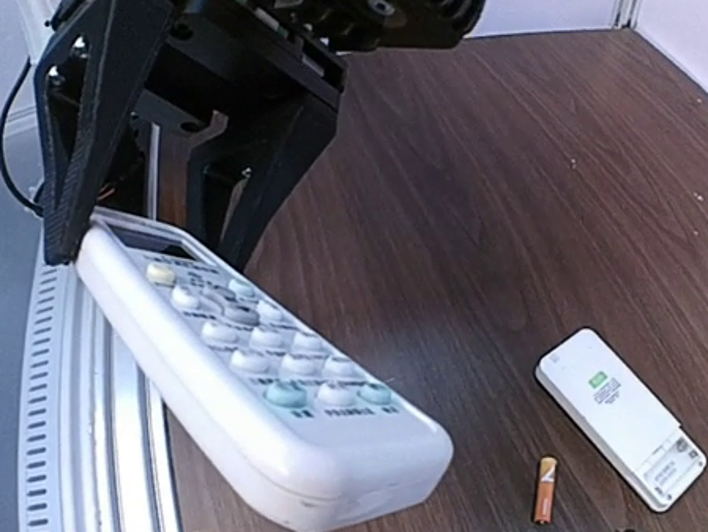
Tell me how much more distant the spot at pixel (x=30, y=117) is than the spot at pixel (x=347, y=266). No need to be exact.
18 cm
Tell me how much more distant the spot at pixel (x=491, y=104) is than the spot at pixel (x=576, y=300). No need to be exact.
17 cm
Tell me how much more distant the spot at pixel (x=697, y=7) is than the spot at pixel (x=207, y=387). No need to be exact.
51 cm
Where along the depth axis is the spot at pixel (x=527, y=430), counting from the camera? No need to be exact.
34 cm
